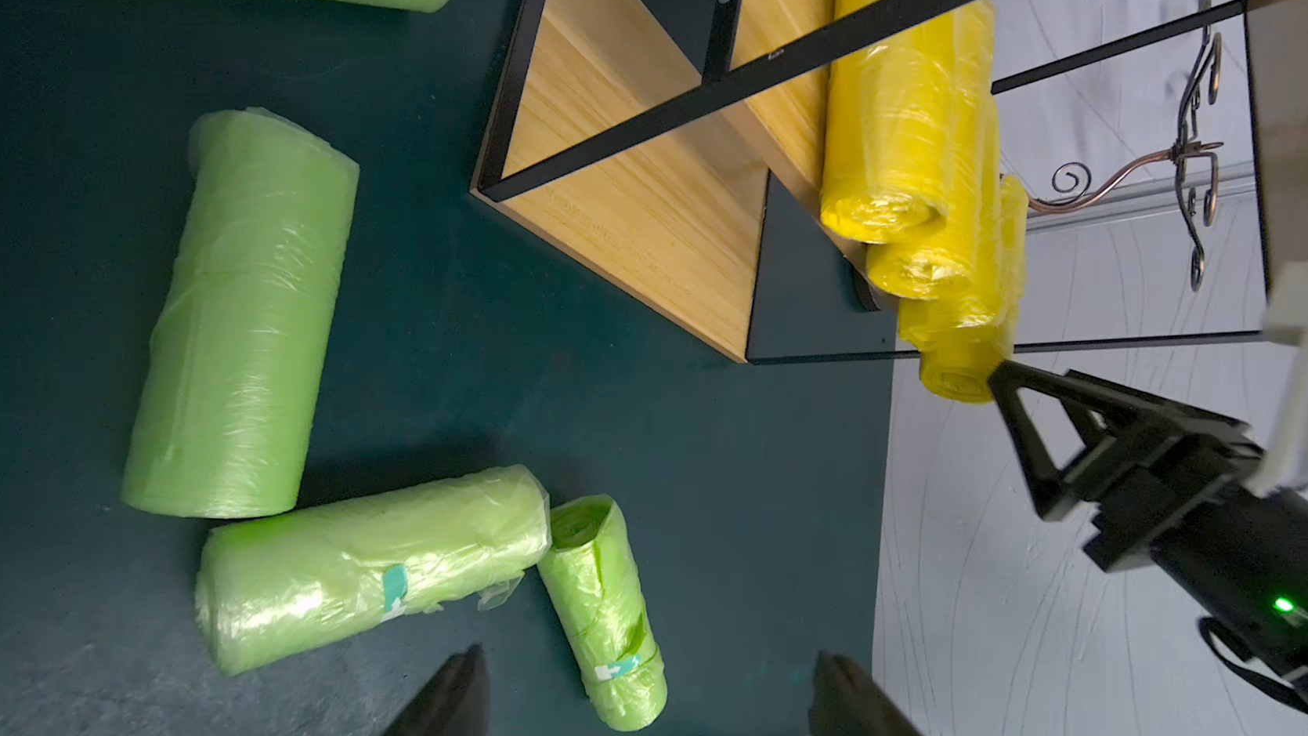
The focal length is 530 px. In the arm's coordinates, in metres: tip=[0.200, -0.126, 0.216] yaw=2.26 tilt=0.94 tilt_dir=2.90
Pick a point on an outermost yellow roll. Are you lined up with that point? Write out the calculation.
Outermost yellow roll: pixel (883, 193)
Going straight down, the gripper lands at: (337, 536)
Error right in the picture ≈ 0.136 m
Error up in the picture ≈ 0.125 m
Picture right, in the arm's axes = (cos(yaw), sin(yaw)) = (cos(2.26), sin(2.26)) = (-0.636, 0.772)
Picture up, in the arm's axes = (-sin(yaw), cos(yaw)) = (-0.772, -0.636)
Move = error right × picture right + error up × picture up = 0.136 × (-0.636, 0.772) + 0.125 × (-0.772, -0.636) = (-0.183, 0.025) m
Target = tip + move = (0.200, -0.126) + (-0.183, 0.025) = (0.017, -0.101) m
Distance to move = √((-0.183)² + 0.025²) = 0.185 m
Lined up (within 0.02 m)? 0.185 ≥ 0.02, so no
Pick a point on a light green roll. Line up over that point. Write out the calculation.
Light green roll: pixel (303, 578)
Going straight down, the gripper lands at: (337, 536)
Error right in the picture ≈ -0.012 m
Error up in the picture ≈ -0.012 m
Picture right, in the arm's axes = (cos(yaw), sin(yaw)) = (cos(2.26), sin(2.26)) = (-0.636, 0.772)
Picture up, in the arm's axes = (-sin(yaw), cos(yaw)) = (-0.772, -0.636)
Move = error right × picture right + error up × picture up = -0.012 × (-0.636, 0.772) + (-0.012) × (-0.772, -0.636) = (0.017, -0.002) m
Target = tip + move = (0.200, -0.126) + (0.017, -0.002) = (0.217, -0.128) m
Distance to move = √(0.017² + (-0.002)²) = 0.017 m
Lined up before the move (within 0.02 m)? 0.017 < 0.02, so yes
